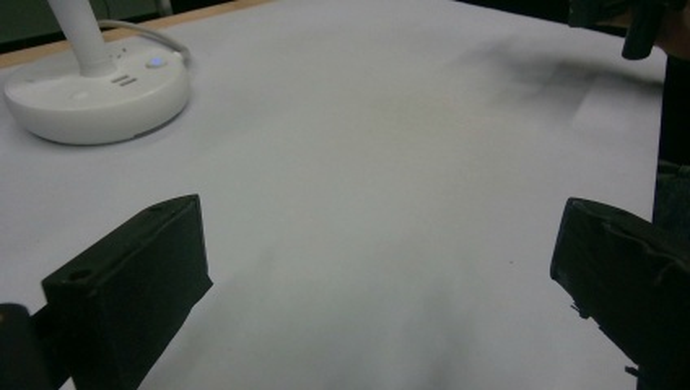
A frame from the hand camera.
<question>Ranking the spot at pixel (x=588, y=155) and the spot at pixel (x=402, y=77) by distance from the camera, which comes out farther? Format: JSON</question>
<answer>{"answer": "spot at pixel (x=402, y=77)"}</answer>
<question>Compare the spot at pixel (x=469, y=44) with the spot at pixel (x=357, y=225): which one is closer to the camera? Format: JSON</question>
<answer>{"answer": "spot at pixel (x=357, y=225)"}</answer>
<question>Camera-to-spot at pixel (x=432, y=114) range? Answer in centimetres. Format: JSON</question>
<answer>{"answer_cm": 30.3}</answer>
